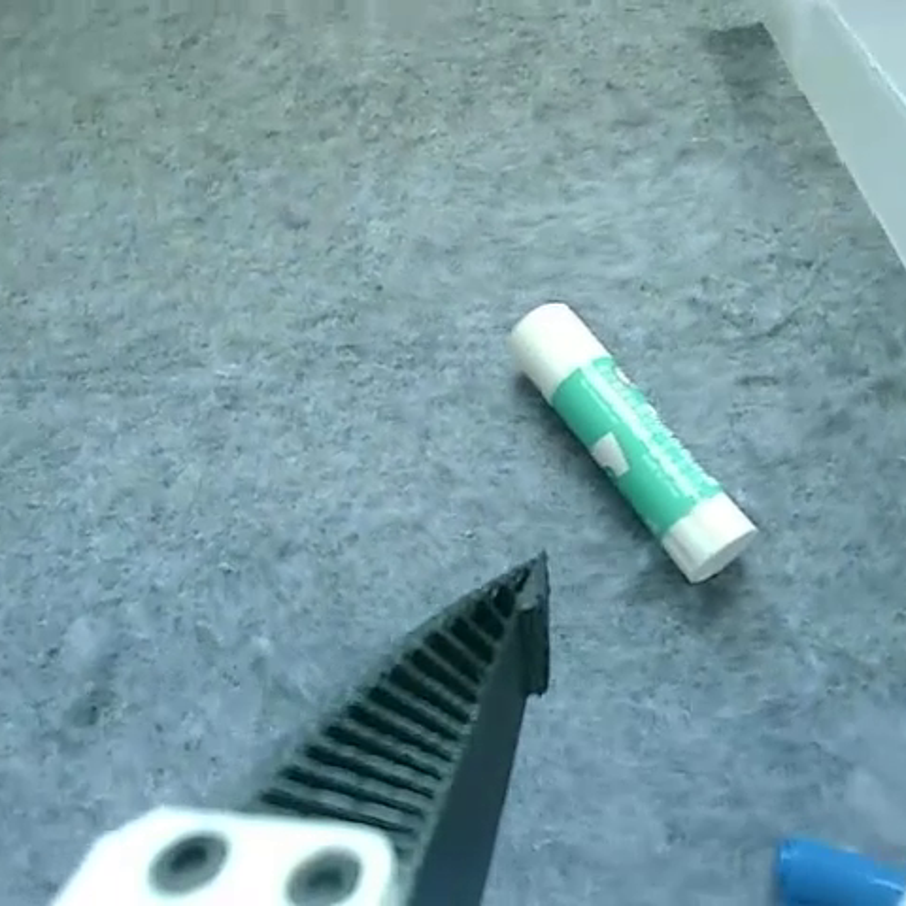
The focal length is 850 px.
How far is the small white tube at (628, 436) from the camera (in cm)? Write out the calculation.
True span ≈ 8.0 cm
Edge pixels: (530, 314), (729, 563)
Span in the image = √((729 − 530)² + (563 − 314)²) = 319 px
Distance from the camera = focal length × true span / span in the image = 850 × 8.0 / 319 = 21.3 cm
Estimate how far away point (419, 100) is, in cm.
28.6
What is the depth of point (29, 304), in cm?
26.1
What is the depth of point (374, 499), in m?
0.222
